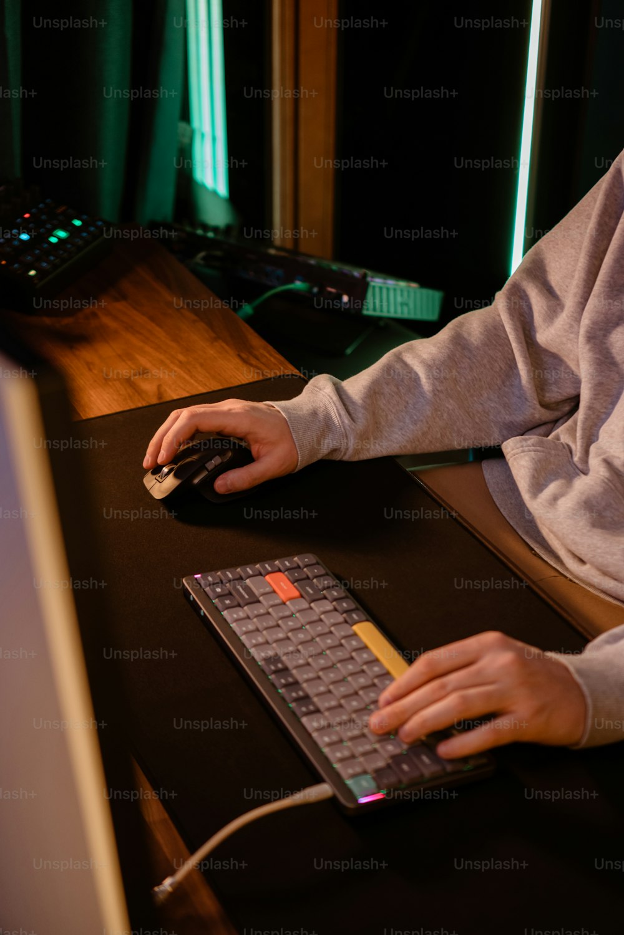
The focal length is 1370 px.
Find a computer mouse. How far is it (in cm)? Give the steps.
Position in the image: (199, 469)
Edge pixels: (147, 488), (250, 452)
Span in the image = √((250 - 147)² + (488 - 452)²) = 109 px
Real span ≈ 11.4 cm
Depth = focal length · real span / span in the image = 1370 · 11.4 / 109 = 143.3 cm
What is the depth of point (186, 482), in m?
1.42
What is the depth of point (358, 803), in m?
1.06
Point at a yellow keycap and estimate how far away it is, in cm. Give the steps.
Position in the image: (380, 648)
Edge pixels: (359, 623), (402, 673)
Span in the image = √((402 - 359)² + (673 - 623)²) = 66 px
Real span ≈ 5.8 cm
Depth = focal length · real span / span in the image = 1370 · 5.8 / 66 = 120.4 cm
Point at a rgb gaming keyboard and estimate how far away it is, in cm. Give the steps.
Position in the image: (324, 677)
Edge pixels: (234, 570), (419, 789)
Span in the image = √((419 - 234)² + (789 - 570)²) = 287 px
Real span ≈ 24.6 cm
Depth = focal length · real span / span in the image = 1370 · 24.6 / 287 = 117.4 cm
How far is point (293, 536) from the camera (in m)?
1.38
